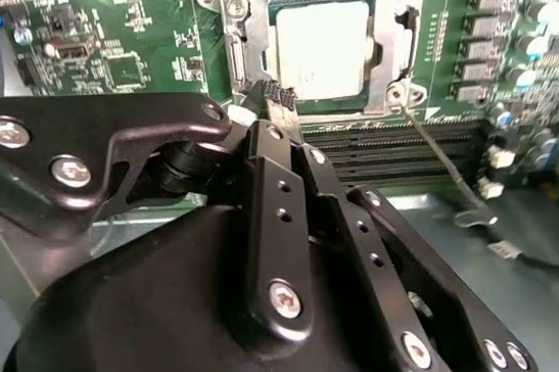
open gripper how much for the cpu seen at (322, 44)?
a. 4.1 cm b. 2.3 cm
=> a. 4.1 cm
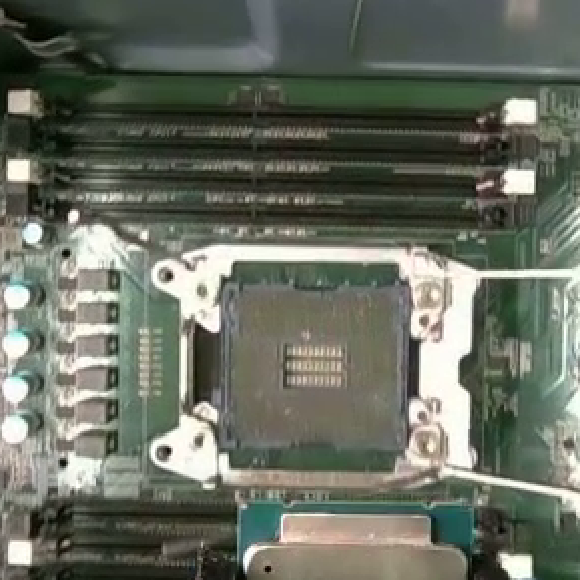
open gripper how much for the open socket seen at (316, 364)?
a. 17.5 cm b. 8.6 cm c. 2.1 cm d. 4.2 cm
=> b. 8.6 cm
